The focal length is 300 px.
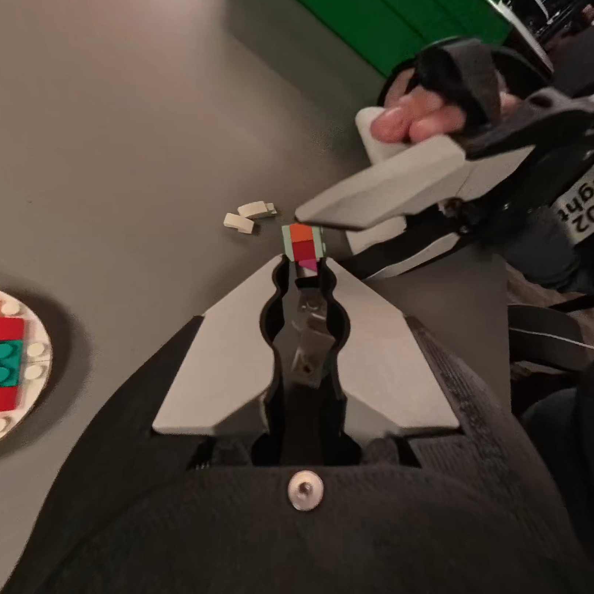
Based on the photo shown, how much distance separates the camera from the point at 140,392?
0.240ft

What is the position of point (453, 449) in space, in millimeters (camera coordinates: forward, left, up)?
(60, -32, -31)

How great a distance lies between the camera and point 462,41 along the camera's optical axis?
0.12 m

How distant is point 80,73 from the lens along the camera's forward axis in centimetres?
17.2

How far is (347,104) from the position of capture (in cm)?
27.7

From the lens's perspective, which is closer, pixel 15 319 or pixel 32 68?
pixel 15 319

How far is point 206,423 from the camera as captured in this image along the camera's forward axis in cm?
6.6

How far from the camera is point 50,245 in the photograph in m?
0.14

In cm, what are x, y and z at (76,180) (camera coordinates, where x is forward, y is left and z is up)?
(15.1, 10.9, 5.8)

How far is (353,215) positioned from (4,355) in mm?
133

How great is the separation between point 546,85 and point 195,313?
237 mm

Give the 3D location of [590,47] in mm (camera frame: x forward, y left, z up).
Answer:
(750, -798, 677)

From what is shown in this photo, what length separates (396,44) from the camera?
11.65 inches

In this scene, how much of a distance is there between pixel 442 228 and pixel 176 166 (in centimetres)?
15.9

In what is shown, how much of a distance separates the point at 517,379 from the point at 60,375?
517 millimetres

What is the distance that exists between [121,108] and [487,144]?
195 millimetres

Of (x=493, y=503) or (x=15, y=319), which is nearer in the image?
(x=493, y=503)

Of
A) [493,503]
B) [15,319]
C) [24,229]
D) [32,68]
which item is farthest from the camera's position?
[32,68]

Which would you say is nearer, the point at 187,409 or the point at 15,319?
the point at 187,409

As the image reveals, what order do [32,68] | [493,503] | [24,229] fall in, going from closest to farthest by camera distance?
[493,503] < [24,229] < [32,68]

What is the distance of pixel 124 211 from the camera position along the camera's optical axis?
0.509ft

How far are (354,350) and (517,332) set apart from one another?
442 mm

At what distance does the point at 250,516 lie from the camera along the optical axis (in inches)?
1.90
